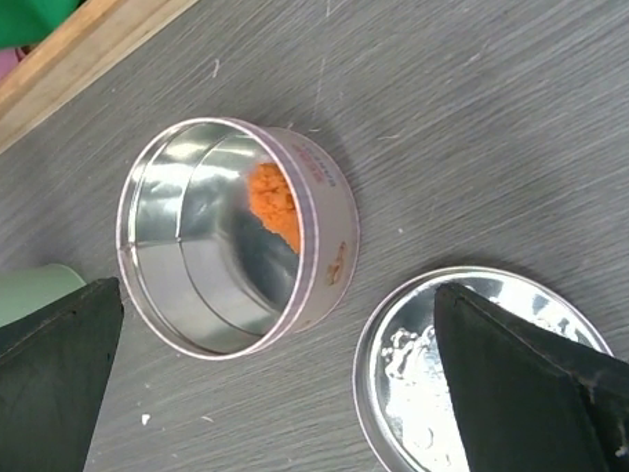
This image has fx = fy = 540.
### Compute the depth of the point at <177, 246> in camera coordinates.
About 372 mm.

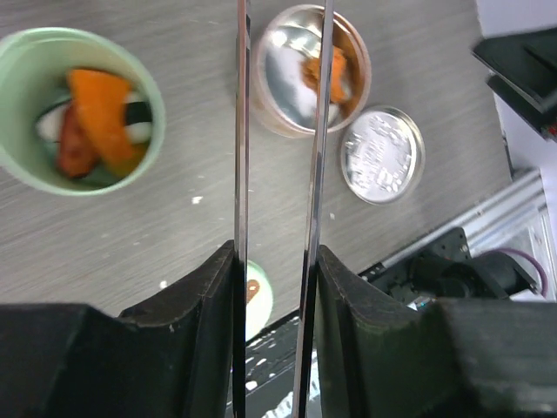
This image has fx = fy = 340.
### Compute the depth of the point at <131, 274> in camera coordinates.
About 385 mm.

